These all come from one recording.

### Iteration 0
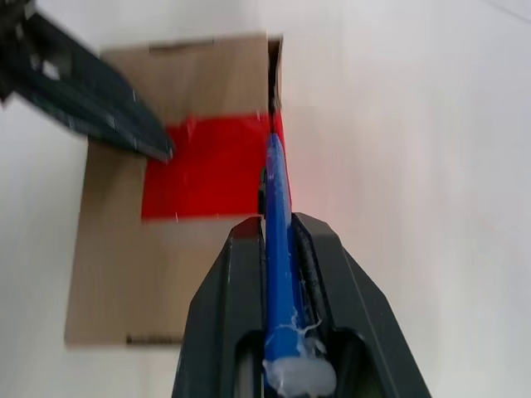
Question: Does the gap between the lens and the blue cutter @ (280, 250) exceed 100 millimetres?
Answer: No

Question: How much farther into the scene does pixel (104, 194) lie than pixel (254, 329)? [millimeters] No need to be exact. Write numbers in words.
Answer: Eighty-six millimetres

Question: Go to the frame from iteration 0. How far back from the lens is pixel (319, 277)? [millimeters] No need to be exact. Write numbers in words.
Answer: Sixty-four millimetres


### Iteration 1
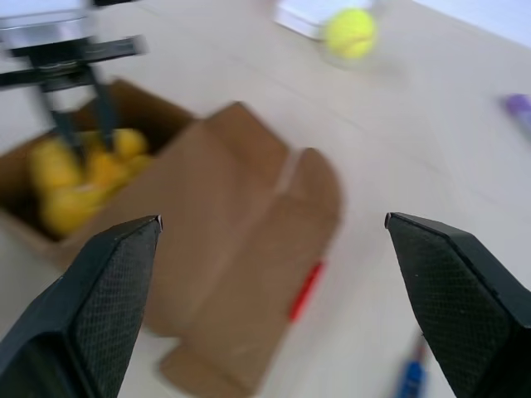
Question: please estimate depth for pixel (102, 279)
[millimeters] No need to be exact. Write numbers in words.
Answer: Sixty-three millimetres

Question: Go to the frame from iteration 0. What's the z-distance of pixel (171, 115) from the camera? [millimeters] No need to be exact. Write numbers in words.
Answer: One hundred fifty millimetres

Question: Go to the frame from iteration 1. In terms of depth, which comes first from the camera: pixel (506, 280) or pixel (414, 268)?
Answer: Pixel (506, 280)

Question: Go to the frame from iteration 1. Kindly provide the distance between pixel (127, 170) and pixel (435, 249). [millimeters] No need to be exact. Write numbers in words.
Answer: One hundred ninety-seven millimetres

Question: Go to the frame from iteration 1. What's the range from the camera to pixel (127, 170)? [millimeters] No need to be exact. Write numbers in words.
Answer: Two hundred nineteen millimetres

